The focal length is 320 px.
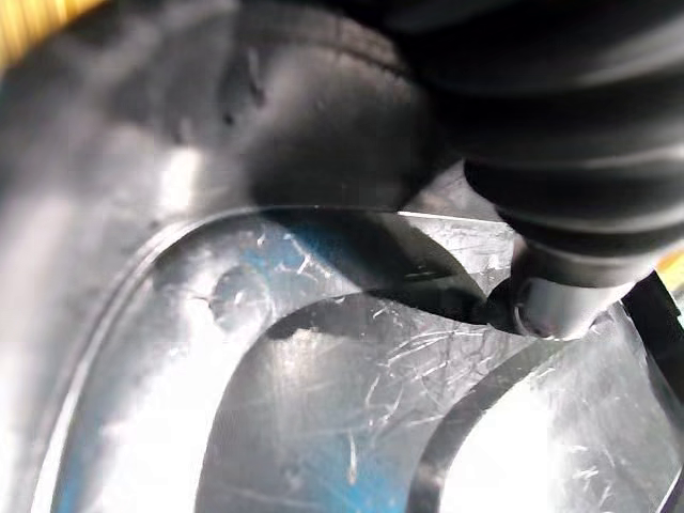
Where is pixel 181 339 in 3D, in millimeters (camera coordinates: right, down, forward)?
(-69, 28, 129)

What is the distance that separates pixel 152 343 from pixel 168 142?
0.075 m

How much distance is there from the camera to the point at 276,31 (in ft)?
0.327

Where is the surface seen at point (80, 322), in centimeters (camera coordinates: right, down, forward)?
(-9.5, 1.9, 11.1)

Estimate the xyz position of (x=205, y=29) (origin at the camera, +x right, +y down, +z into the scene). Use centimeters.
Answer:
(-4.3, -7.0, 9.3)

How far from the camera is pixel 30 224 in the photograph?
0.431ft

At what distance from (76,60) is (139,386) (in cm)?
10.6

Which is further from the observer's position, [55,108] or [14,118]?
[14,118]

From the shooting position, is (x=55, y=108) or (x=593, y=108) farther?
(x=593, y=108)

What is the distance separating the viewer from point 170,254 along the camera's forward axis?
0.432ft

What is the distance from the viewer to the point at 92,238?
0.110 meters

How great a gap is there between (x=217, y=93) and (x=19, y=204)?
97mm

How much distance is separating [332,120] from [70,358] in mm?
128

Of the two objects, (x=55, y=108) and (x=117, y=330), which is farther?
(x=117, y=330)

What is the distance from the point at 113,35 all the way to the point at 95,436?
12.6cm

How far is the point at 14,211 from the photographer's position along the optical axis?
0.126 m

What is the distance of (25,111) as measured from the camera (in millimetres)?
117

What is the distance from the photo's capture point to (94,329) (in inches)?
4.53

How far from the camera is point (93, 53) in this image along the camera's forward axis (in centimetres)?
8.7

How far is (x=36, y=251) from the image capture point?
0.135 meters

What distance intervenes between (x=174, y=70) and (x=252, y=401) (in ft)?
0.407
